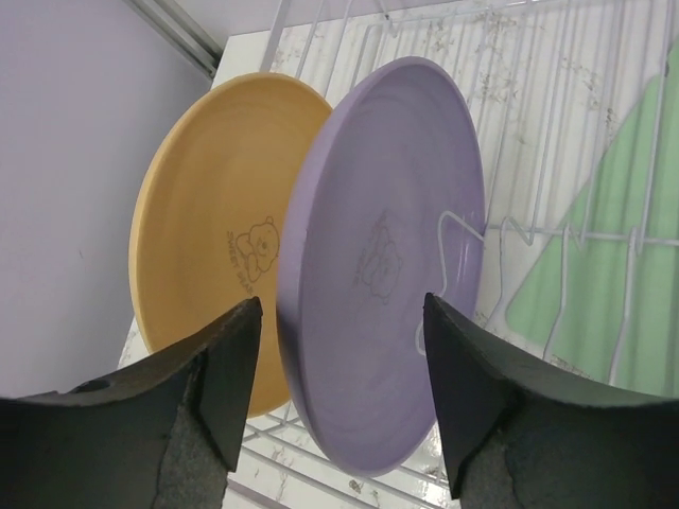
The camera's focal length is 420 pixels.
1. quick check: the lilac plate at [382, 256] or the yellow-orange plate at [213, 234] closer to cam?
The lilac plate is in front.
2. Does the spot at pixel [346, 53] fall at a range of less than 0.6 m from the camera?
Yes.
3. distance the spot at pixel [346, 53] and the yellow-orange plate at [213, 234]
Approximately 0.282 m.
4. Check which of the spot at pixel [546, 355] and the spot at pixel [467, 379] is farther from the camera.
The spot at pixel [546, 355] lies farther out.
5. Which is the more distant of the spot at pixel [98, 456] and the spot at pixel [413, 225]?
The spot at pixel [413, 225] is further.
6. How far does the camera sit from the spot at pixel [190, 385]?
Approximately 0.082 m.
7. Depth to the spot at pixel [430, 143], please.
0.214 m.
